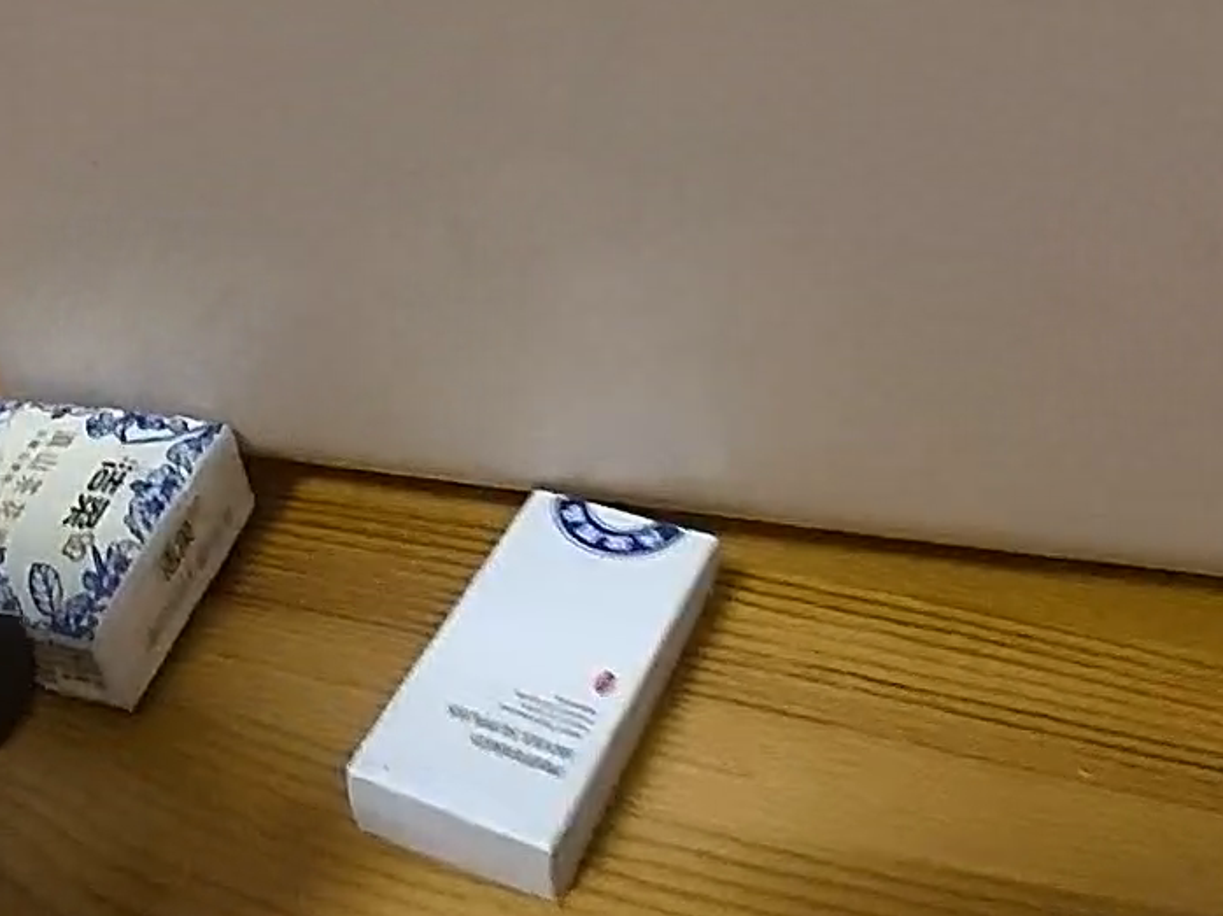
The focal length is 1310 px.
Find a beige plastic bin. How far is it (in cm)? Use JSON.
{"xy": [890, 88], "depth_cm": 13.4}
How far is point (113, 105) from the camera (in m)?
0.158
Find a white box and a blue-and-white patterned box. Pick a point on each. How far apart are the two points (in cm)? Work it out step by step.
White box: pixel (491, 760), depth ≈ 16.9 cm
Blue-and-white patterned box: pixel (91, 522), depth ≈ 19.0 cm
Gap across the image ≈ 7.5 cm
Depth gap = 19.0 - 16.9 = 2.1 cm
Straight-line distance = sqrt(gap across the image^2 + depth gap^2) = sqrt(7.5^2 + 2.1^2) = 7.8 cm
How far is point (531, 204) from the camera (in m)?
0.158
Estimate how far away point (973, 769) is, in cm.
18.3
